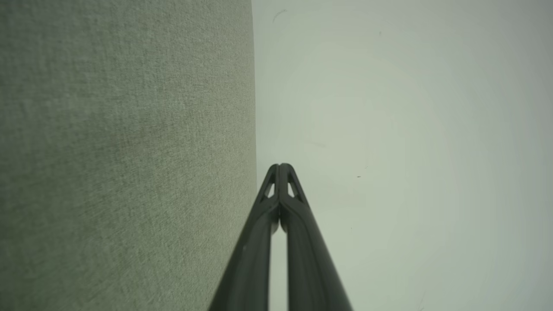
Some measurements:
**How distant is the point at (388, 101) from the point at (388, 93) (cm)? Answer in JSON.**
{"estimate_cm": 1.5}

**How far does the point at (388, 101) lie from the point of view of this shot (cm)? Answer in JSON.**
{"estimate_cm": 39.1}

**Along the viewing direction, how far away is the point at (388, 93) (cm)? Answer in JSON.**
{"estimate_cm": 38.9}

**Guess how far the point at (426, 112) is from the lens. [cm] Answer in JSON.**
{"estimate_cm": 39.5}

